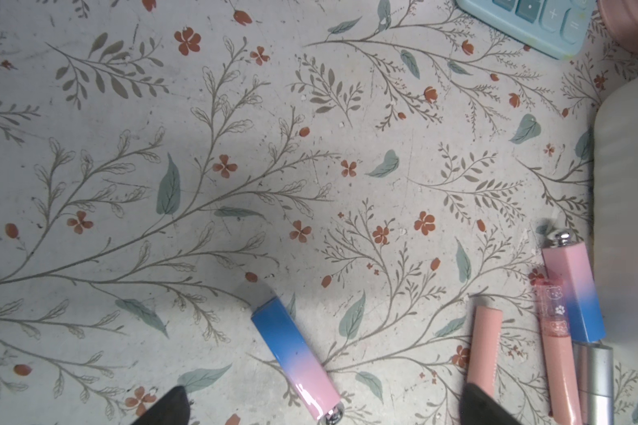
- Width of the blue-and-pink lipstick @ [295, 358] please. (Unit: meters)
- 0.019 meters
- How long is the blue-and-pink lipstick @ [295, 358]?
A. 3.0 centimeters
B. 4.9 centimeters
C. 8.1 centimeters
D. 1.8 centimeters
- C
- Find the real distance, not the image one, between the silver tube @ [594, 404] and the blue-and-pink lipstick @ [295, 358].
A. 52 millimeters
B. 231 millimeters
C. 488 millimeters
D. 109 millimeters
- B
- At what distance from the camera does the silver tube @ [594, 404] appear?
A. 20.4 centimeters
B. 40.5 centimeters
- A
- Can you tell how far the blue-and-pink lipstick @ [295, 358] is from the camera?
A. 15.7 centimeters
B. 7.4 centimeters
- A
